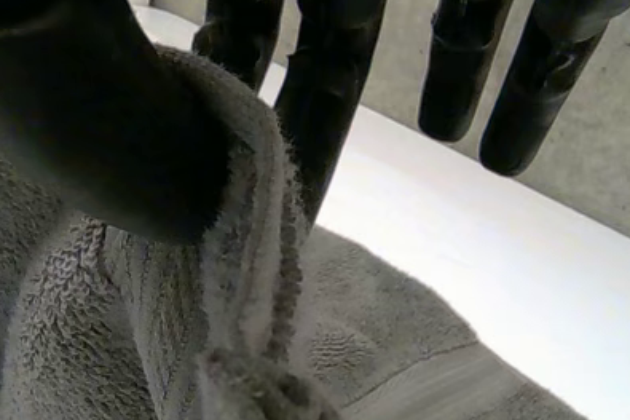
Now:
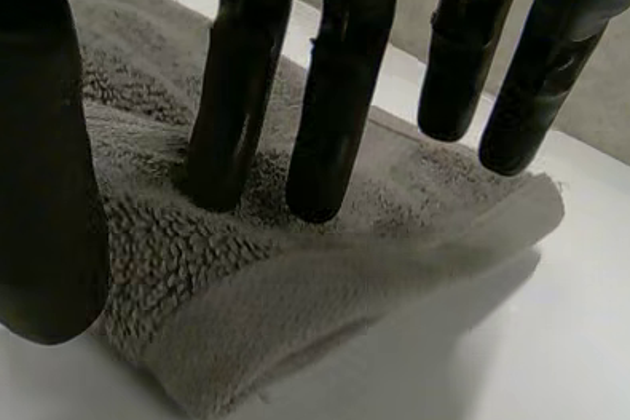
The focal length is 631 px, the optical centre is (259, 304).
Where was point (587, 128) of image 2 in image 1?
out of view
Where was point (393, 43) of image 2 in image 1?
[552, 197]
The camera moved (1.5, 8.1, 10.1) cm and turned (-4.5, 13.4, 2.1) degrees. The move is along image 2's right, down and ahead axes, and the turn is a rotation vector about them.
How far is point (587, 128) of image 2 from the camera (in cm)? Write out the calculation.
Same point in image 1: out of view, so can't triangulate
Depth ≈ 58.6 cm
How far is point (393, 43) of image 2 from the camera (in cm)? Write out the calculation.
Same point in image 1: (552, 197)
Lens distortion: small
With the camera's turn undone = (552, 197) rotated by (4.5, -13.4, -2.1) degrees = (386, 148)
Parallax in y = 148 - 43 = 105 px
Pixels from centre = 148 - 304 = -156 px
Depth = (focal length * move down - pixels from centre * move ahead) / parallax = (631 * 8.1 - (-156) * 10.1) / 105 = (5111.1 - (-1575.6)) / 105 = 6686.7 / 105 = 63.7 cm
